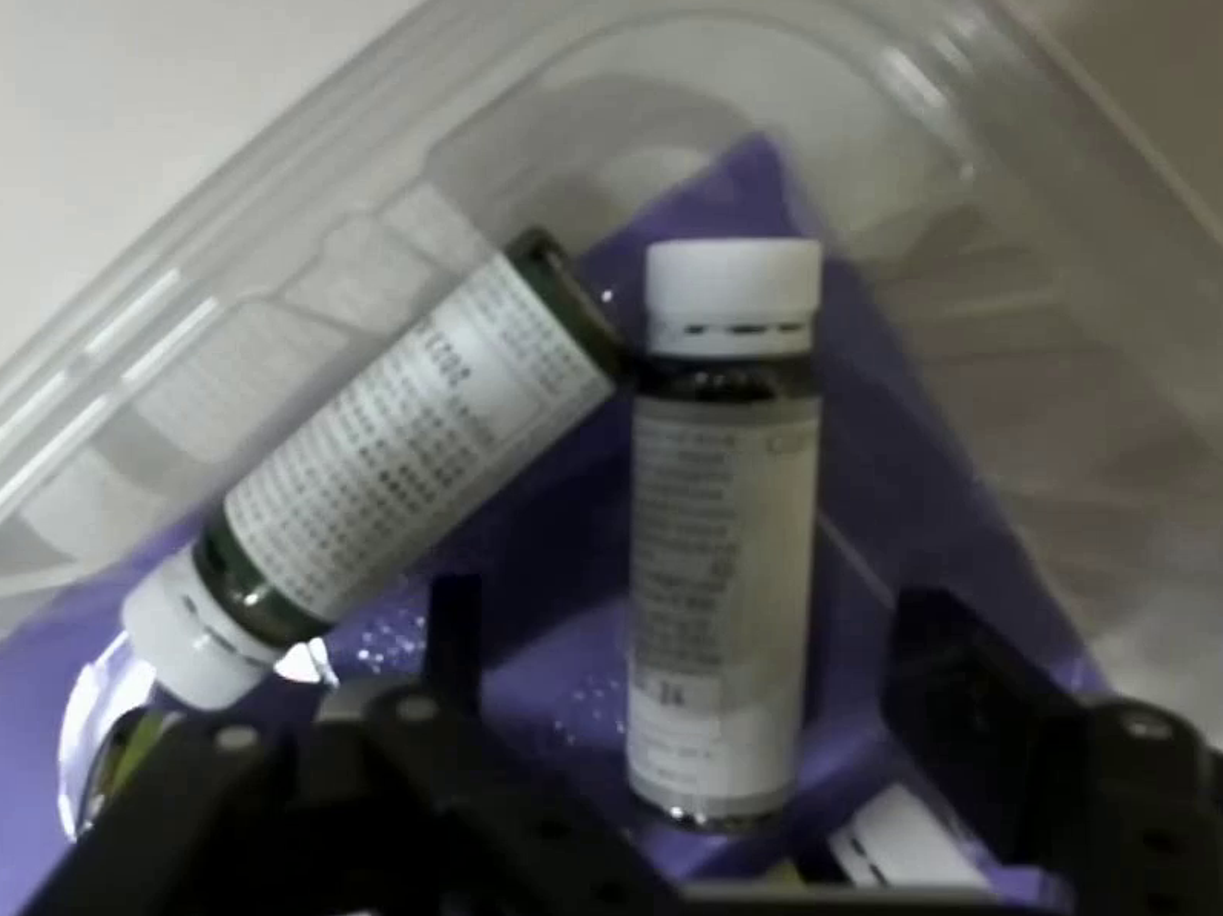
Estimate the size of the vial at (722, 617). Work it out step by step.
Actual size: about 8.2 cm
Edge pixels: (717, 829), (731, 240)
Size in pixels = sqrt((731 - 717)^2 + (829 - 240)^2) = 589 px
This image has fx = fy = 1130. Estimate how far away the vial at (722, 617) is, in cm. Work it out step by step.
Distance from the camera = focal length * actual size / size in pixels = 1130 * 8.2 / 589 = 15.7 cm
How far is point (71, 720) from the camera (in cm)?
18.4
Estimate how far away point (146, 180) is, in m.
0.167
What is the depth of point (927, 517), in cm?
16.8
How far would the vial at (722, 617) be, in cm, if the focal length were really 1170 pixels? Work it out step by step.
Distance from the camera = focal length * actual size / size in pixels = 1170 * 8.2 / 589 = 16.3 cm
